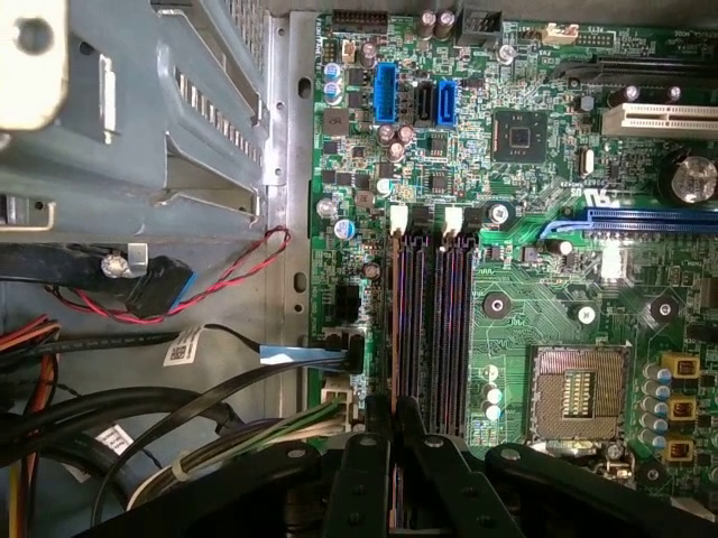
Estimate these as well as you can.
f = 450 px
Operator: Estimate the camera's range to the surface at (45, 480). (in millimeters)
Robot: 199 millimeters
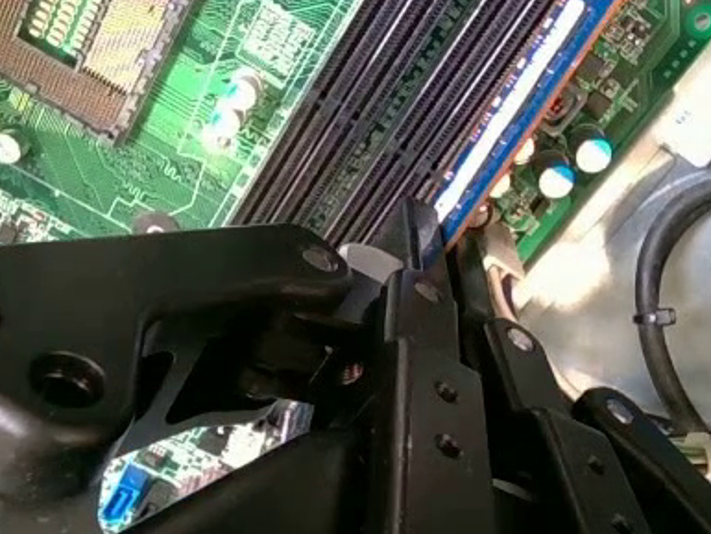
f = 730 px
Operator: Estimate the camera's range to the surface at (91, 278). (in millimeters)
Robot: 85 millimeters
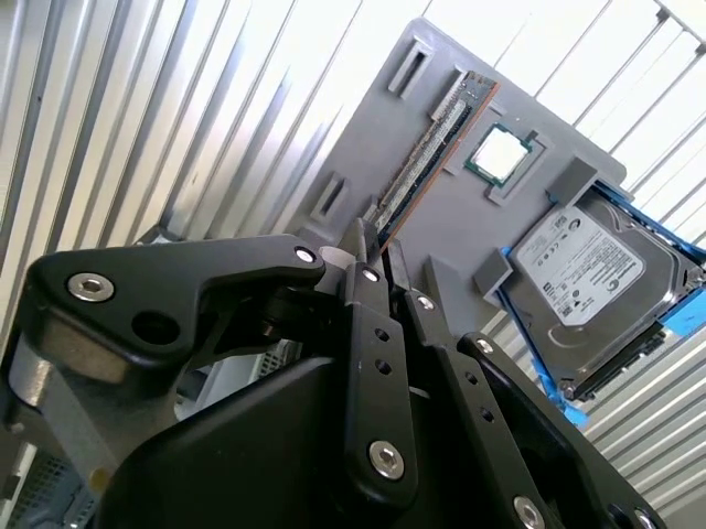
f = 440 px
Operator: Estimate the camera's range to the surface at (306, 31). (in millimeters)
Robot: 305 millimeters
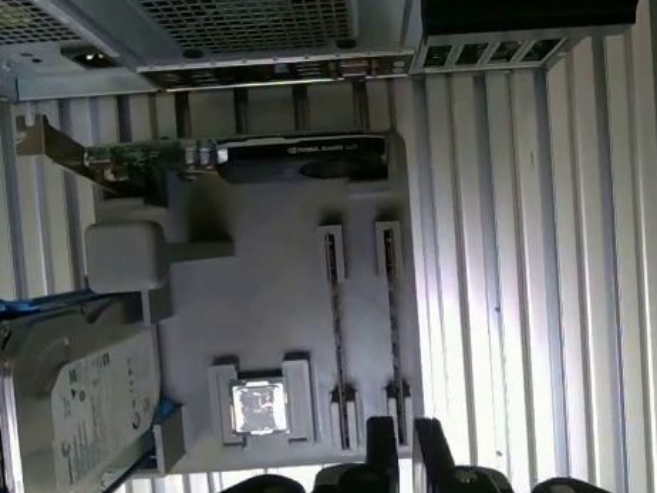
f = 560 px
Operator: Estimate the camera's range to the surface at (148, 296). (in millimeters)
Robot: 337 millimeters
